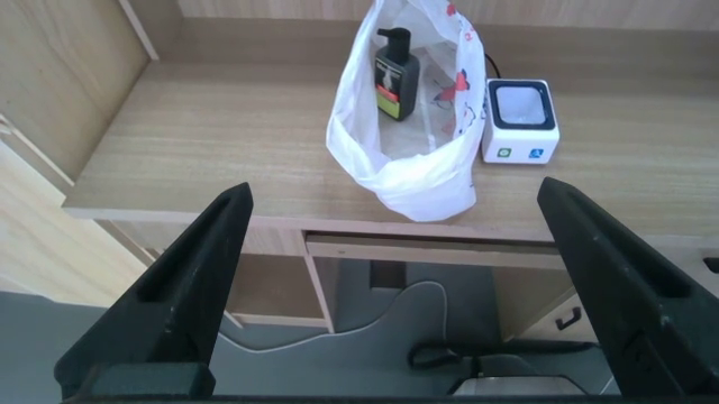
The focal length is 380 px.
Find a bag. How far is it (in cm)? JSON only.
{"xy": [422, 183], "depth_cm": 42.8}
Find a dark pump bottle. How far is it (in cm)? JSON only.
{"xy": [396, 62], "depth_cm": 52.2}
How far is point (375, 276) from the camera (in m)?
1.207
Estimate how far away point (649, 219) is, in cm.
49.6
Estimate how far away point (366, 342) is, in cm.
109.6
